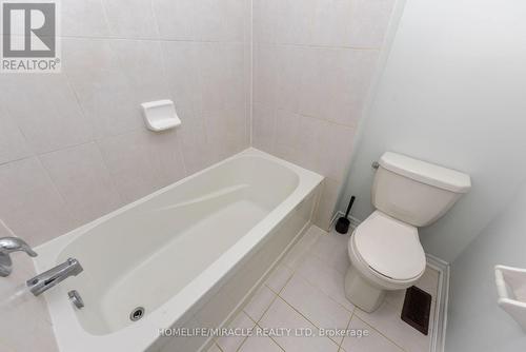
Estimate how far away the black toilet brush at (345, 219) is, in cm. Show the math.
Edges: (352, 195), (342, 234)
Real size across the view ≈ 31.8 cm
Size in pixels = √((352 − 342)² + (234 − 195)²) = 40 px
Focal length ≈ 200 px
Depth = focal length × real size / size in pixels = 200 × 31.8 / 40 = 159.0 cm
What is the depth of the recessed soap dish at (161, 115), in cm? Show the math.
Edges: (144, 120), (176, 111)
Real size across the view ≈ 17.6 cm
Size in pixels = √((176 − 144)² + (120 − 111)²) = 33 px
Depth = focal length × real size / size in pixels = 200 × 17.6 / 33 = 106.7 cm
